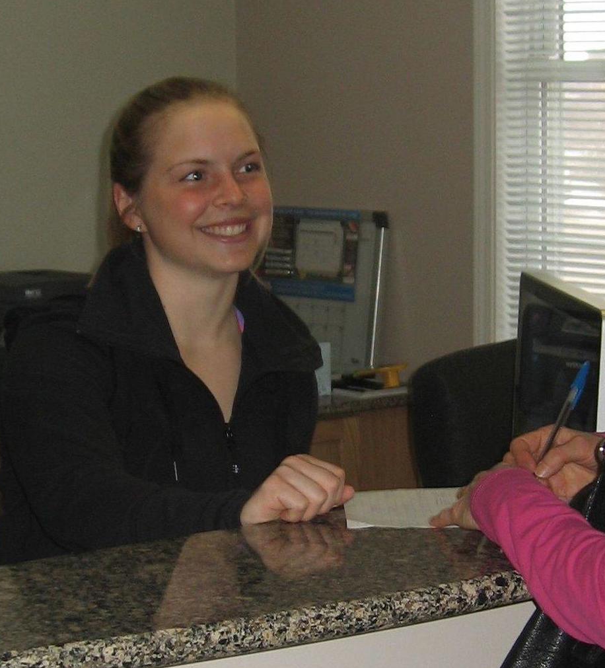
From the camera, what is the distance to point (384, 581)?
47.5 inches

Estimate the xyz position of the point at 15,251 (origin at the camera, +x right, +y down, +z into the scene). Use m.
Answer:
(-0.83, -0.24, 4.34)

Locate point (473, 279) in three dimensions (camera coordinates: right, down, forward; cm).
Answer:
(48, -15, 422)

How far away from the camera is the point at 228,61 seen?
4861 millimetres

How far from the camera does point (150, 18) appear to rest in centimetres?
465

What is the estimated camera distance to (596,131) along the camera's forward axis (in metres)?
3.97

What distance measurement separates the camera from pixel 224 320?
2.25 meters

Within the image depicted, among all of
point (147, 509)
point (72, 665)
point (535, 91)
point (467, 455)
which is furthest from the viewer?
point (535, 91)

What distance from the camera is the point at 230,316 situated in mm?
2272

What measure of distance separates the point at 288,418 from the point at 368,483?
1829mm

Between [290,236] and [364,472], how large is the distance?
971mm

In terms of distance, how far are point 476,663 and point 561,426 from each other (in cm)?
30

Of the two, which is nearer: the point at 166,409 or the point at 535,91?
the point at 166,409

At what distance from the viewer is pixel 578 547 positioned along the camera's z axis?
1.05 meters

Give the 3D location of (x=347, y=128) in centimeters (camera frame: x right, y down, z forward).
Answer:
(13, -62, 453)

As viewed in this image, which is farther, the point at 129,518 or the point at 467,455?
the point at 467,455

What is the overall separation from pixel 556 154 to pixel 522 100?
183 mm

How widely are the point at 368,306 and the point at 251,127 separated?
2.12 meters

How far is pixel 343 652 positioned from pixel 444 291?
3.12 m

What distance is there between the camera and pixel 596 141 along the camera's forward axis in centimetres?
397

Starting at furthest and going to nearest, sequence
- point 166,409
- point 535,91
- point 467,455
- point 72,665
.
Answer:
1. point 535,91
2. point 467,455
3. point 166,409
4. point 72,665

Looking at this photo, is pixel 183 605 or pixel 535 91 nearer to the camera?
pixel 183 605

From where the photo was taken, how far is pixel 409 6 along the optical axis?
169 inches
